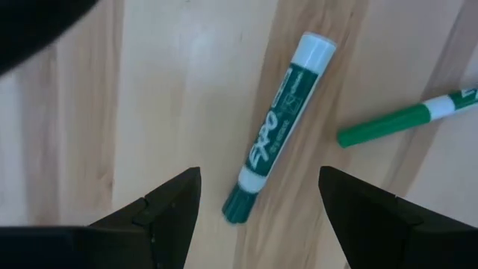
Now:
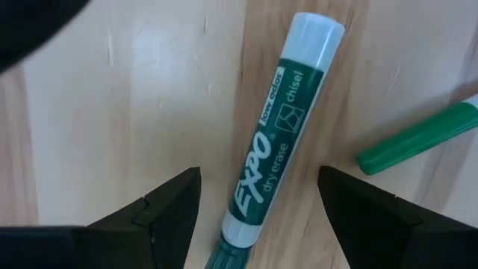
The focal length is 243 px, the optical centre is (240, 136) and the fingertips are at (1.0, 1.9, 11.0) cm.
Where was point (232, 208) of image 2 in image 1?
[247, 162]
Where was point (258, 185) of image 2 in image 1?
[266, 147]
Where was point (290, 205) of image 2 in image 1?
[291, 167]
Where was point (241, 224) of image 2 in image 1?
[252, 174]
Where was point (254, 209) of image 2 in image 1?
[261, 165]
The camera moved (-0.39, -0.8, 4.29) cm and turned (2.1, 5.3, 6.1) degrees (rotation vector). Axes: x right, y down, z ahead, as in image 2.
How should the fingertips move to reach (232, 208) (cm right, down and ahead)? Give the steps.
Match in image 1: (247, 162)
Lens distortion: small
With the camera's turn undone = (247, 162) rotated by (-2.1, -5.3, -6.1) degrees = (228, 171)
Disparity in y = 171 - 208 = -37 px
Pixels from centre = 171 - 136 = 35 px
Depth = (focal length × move down - pixels from centre × move ahead) / disparity = (243 × (-0.8) - 35 × 4.29) / (-37) = (-194.4 - 150.15) / (-37) = -344.55 / (-37) = 9.3 cm
Right of the camera = (x - centre x) × depth / focal length = (232 - 240) × 9.3 / 243 = -0.3 cm
Down from the camera = (y - centre y) × depth / focal length = (208 - 136) × 9.3 / 243 = 2.8 cm
From the fingertips = (right, down, depth) - fingertips = (-0.3, 2.8, 9.3) - (1.0, 1.9, 11.0) = (-1.3, 0.9, -1.7) cm
Is that point where the fingertips would close? yes
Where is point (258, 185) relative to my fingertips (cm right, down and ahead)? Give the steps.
Match in image 1: (266, 147)
Lens distortion: small
With the camera's turn undone = (266, 147) rotated by (-2.1, -5.3, -6.1) degrees = (245, 154)
Disparity in y = 154 - 185 = -31 px
Pixels from centre = 154 - 136 = 18 px
Depth = (focal length × move down - pixels from centre × move ahead) / disparity = (243 × (-0.8) - 18 × 4.29) / (-31) = (-194.4 - 77.22) / (-31) = -271.62 / (-31) = 8.8 cm
Right of the camera = (x - centre x) × depth / focal length = (258 - 240) × 8.8 / 243 = 0.7 cm
Down from the camera = (y - centre y) × depth / focal length = (185 - 136) × 8.8 / 243 = 1.8 cm
From the fingertips = (right, down, depth) - fingertips = (0.7, 1.8, 8.8) - (1.0, 1.9, 11.0) = (-0.3, -0.1, -2.2) cm
Is that point where the fingertips would close? yes
